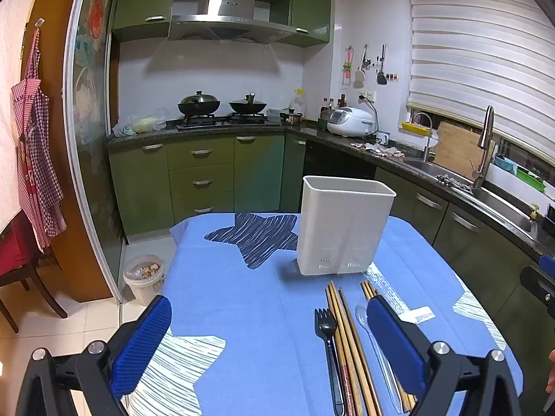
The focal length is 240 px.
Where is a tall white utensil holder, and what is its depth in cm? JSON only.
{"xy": [344, 214], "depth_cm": 33.4}
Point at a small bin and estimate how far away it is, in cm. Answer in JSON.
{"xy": [146, 288], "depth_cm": 109.2}
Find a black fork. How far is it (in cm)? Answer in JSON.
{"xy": [324, 319], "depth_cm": 30.6}
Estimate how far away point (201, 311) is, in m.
0.319
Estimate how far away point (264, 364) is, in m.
0.255
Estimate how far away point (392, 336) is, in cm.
8.0
